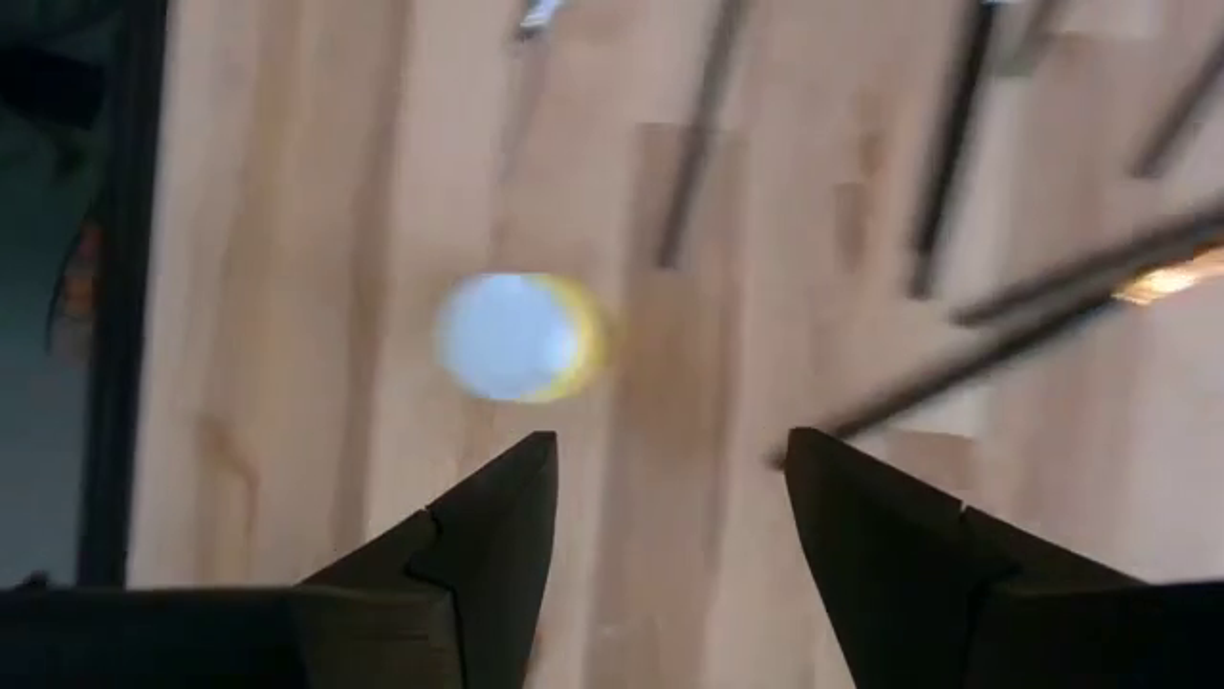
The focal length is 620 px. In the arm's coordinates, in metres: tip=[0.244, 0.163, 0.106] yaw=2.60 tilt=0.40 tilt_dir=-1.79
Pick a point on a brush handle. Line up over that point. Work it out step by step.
Brush handle: pixel (1016, 339)
Going straight down, the gripper lands at: (695, 401)
Offset right in the picture ≈ 0.114 m
Offset up in the picture ≈ 0.023 m
Picture right, in the arm's axes = (cos(yaw), sin(yaw)) = (cos(2.60), sin(2.60)) = (-0.857, 0.516)
Picture up, in the arm's axes = (-sin(yaw), cos(yaw)) = (-0.516, -0.857)
Move = offset right × picture right + offset up × picture up = 0.114 × (-0.857, 0.516) + 0.023 × (-0.516, -0.857) = (-0.110, 0.039) m
Goal = tip + move = (0.244, 0.163) + (-0.110, 0.039) = (0.134, 0.202) m
Length of the move = √((-0.110)² + 0.039²) = 0.117 m
Lined up before the move (within 0.02 m)? 0.117 ≥ 0.02, so no
